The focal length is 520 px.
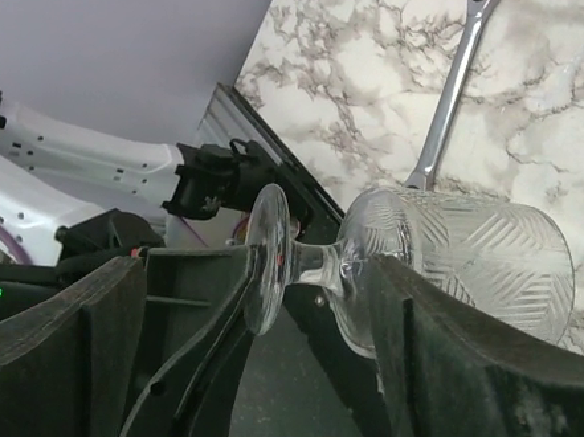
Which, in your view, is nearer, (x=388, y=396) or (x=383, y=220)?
(x=388, y=396)

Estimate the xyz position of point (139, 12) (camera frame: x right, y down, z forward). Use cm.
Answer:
(-23.4, -31.6, 77.5)

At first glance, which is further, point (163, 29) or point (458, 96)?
point (163, 29)

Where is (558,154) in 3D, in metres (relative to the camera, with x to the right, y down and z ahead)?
(0.197, -0.048, 0.386)

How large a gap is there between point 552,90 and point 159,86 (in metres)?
0.634

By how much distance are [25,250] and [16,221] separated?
23 mm

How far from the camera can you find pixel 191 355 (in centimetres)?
22.3

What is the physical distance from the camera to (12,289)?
30.0 cm

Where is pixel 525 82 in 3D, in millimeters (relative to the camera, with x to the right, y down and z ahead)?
(188, -109, 417)

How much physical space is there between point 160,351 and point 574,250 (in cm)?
28.9

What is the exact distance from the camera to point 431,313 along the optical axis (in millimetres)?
96

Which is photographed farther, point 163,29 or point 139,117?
point 139,117

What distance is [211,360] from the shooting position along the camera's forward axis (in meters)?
0.228

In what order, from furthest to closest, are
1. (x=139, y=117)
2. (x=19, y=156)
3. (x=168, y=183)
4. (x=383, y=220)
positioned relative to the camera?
(x=139, y=117)
(x=168, y=183)
(x=19, y=156)
(x=383, y=220)

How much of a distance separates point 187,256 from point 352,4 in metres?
0.487

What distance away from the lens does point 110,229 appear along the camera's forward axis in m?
0.383

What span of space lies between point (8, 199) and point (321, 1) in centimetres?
47.2

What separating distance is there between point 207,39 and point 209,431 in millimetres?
722

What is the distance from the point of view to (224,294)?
0.214 metres

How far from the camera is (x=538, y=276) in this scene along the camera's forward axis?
0.616 ft

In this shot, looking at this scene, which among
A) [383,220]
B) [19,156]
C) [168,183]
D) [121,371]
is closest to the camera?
[121,371]

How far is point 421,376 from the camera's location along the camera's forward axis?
9.6 centimetres

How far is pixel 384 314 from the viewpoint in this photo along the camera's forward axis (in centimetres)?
12.6
